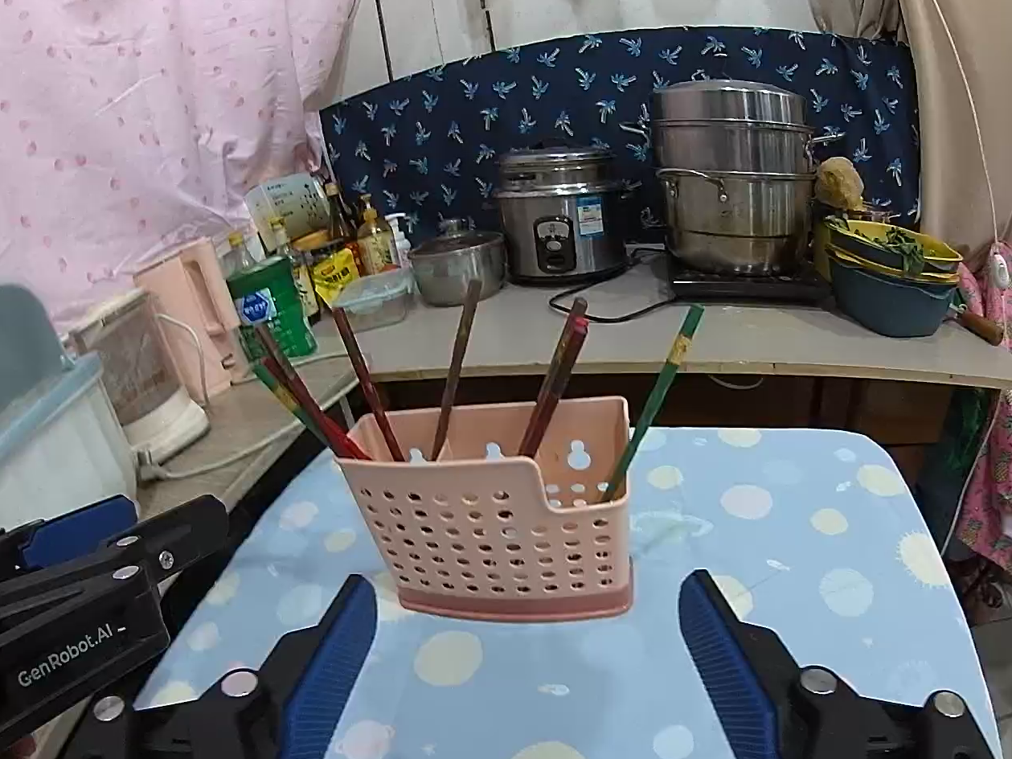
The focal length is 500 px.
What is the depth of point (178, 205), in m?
0.672
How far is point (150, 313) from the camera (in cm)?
52.7
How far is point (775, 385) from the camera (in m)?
0.676
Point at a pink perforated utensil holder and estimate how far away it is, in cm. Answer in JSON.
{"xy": [477, 533], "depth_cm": 31.8}
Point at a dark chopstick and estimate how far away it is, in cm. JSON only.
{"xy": [473, 290], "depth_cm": 30.9}
